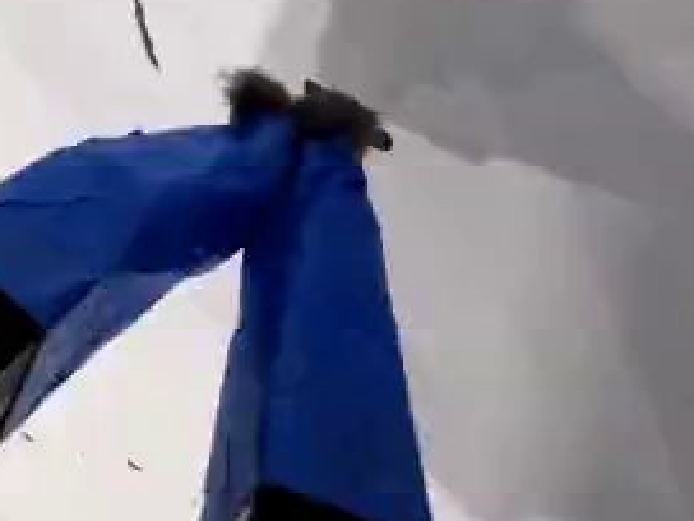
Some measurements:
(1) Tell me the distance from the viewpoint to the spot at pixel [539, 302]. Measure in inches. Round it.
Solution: Somewhere near 6 inches.
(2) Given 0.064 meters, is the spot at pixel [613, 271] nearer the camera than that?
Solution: no
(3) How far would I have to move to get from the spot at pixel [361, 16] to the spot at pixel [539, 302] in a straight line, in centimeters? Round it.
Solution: Close to 5 centimeters.
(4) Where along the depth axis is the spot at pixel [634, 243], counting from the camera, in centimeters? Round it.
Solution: The spot at pixel [634, 243] sits about 15 centimeters away.
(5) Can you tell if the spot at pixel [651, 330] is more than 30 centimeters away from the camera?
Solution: no
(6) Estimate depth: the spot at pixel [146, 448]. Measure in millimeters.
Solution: Roughly 230 millimeters.
